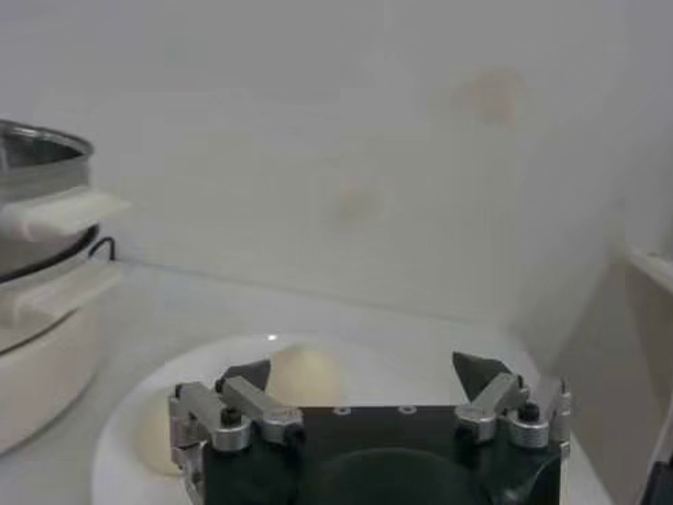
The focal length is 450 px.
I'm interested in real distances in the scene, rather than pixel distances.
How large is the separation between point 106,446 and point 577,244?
2.076 ft

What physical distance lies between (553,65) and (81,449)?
2.167ft

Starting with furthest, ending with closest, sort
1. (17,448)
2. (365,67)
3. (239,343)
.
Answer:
(365,67) > (239,343) > (17,448)

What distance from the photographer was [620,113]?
590 millimetres

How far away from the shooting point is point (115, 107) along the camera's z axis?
2.062ft

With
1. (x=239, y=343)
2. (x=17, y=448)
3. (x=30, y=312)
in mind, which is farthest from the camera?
(x=239, y=343)

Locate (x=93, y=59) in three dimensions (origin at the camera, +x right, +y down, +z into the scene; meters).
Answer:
(-0.326, -0.258, 0.611)

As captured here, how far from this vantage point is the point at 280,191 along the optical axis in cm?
64.5

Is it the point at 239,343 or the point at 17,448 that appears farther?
the point at 239,343

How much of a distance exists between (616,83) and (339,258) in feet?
1.427

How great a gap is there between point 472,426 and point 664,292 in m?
0.678

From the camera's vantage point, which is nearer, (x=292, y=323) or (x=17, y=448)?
(x=17, y=448)

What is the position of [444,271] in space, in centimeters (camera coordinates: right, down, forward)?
(16.2, 2.8, 67.2)

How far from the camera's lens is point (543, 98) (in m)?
0.589

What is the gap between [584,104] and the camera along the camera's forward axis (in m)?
0.589

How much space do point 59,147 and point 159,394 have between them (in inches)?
10.06

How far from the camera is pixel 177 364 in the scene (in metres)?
0.472

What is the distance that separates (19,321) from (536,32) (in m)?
0.629

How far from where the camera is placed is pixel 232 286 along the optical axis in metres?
0.691

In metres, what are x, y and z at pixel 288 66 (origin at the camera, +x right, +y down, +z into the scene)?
(-0.062, -0.241, 0.592)

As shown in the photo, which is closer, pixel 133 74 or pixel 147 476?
pixel 147 476

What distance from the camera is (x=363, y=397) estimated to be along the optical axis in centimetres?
50.5

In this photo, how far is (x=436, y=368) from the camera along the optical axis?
1.980ft
